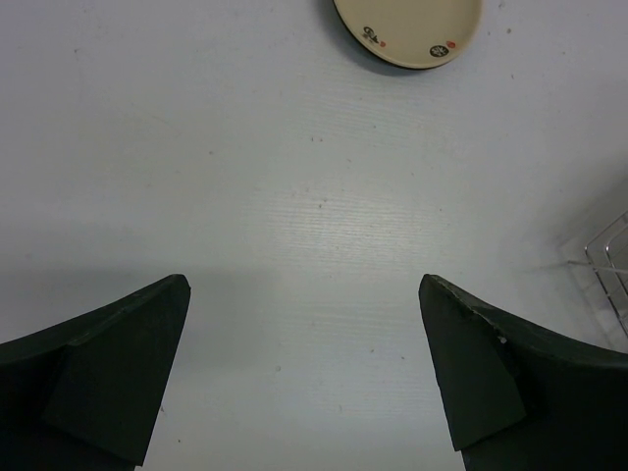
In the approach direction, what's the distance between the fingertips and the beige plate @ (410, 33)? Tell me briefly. 282 millimetres forward.
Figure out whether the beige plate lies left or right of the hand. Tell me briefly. right
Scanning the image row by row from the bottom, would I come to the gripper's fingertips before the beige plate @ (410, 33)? Yes.
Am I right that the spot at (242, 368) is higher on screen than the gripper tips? No.
